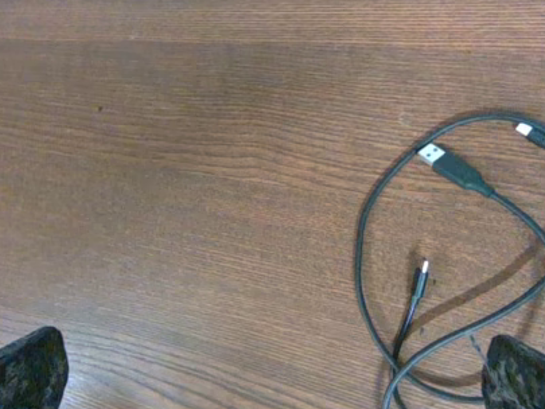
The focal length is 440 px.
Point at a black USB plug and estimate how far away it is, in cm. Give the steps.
Pixel: (451, 167)
Edge pixels: (422, 149), (493, 191)
Apparent size = √((493 - 422)² + (191 - 149)²) = 82 px
True size ≈ 4.8 cm
Depth = focal length · true size / apparent size = 440 · 4.8 / 82 = 25.8 cm
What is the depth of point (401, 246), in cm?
27.4
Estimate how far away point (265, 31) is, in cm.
33.5
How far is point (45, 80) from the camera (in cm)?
39.8
